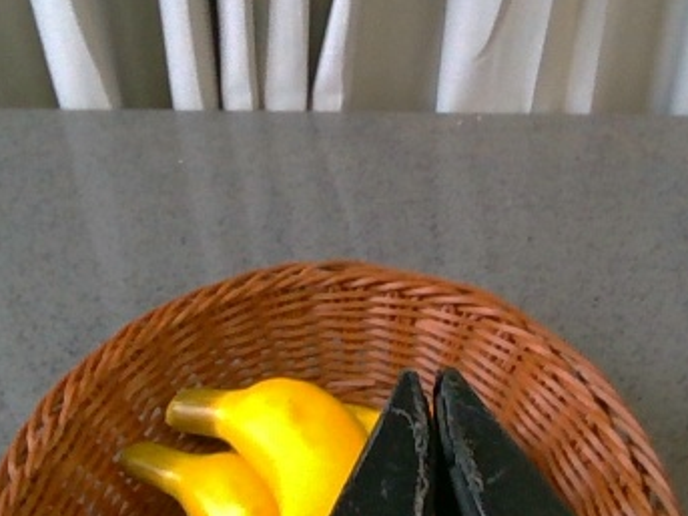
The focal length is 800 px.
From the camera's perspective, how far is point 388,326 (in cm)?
37.1

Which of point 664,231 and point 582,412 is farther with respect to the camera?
point 664,231

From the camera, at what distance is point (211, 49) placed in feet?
2.025

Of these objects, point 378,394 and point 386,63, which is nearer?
point 378,394

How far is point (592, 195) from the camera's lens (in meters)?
0.532

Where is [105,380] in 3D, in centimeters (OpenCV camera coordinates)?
(-9.9, 5.0, 33.6)

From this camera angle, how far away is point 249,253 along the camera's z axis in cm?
49.4

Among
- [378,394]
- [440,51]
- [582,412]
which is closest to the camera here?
[582,412]

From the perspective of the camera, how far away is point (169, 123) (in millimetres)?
630

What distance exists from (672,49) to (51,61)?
490 millimetres

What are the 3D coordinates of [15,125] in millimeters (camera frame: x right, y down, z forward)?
(-260, -105, 633)

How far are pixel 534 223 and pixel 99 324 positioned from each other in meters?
0.271

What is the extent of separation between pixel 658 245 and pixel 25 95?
1.734 ft

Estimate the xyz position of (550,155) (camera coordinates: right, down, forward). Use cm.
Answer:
(15.1, -7.5, 57.5)

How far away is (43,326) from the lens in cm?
45.0

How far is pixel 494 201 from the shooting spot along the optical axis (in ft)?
1.743

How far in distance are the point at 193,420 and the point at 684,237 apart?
332 millimetres

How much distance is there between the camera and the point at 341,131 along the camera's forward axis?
2.005ft

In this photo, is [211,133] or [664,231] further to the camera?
[211,133]

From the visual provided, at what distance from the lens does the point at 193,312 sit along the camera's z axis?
357 mm

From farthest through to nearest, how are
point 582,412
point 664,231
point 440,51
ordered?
point 440,51
point 664,231
point 582,412

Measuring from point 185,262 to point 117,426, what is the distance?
0.167m

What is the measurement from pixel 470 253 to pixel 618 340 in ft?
0.341
